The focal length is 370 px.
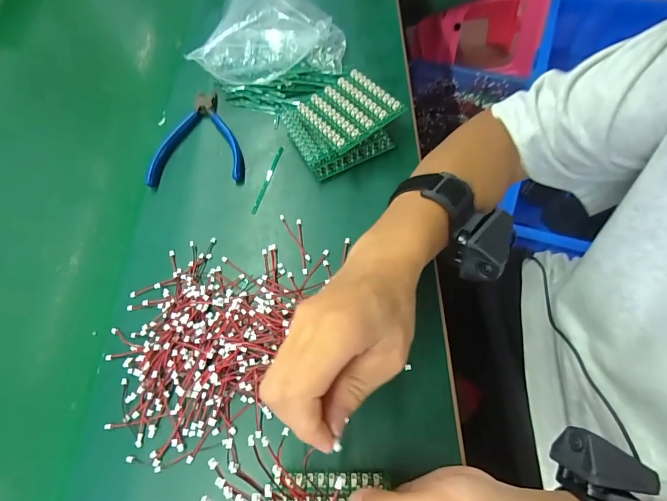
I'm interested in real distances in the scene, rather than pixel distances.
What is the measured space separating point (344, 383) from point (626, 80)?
0.29m

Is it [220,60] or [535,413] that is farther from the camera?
[220,60]

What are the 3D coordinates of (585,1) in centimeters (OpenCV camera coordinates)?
(58.7, -57.9, 85.0)

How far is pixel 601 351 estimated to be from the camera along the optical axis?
35.7cm

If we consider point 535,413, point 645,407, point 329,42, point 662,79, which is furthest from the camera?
point 329,42

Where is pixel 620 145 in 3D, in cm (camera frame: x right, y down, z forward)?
(21.8, -7.9, 27.7)

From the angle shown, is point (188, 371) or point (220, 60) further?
point (220, 60)

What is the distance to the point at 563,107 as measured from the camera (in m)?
0.29

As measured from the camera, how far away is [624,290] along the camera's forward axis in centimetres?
31.7

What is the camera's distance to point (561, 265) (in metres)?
0.46

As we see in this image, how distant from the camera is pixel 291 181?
0.38m

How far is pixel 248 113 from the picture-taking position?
44.0 centimetres

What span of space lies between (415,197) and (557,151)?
0.13 m

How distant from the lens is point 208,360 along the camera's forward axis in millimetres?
300

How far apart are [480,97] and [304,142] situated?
77.9 cm

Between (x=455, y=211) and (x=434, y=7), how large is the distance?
101.1 centimetres

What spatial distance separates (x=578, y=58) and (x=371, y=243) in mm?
997

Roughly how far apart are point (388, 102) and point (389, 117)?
0.02 m

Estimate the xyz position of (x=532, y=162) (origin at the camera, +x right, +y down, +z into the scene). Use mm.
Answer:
(178, -78, 326)

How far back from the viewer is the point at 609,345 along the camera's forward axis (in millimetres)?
345

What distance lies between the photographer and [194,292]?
13.02 inches

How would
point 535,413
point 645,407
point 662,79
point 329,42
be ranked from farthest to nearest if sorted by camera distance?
point 329,42 → point 535,413 → point 645,407 → point 662,79

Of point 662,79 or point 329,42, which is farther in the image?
point 329,42
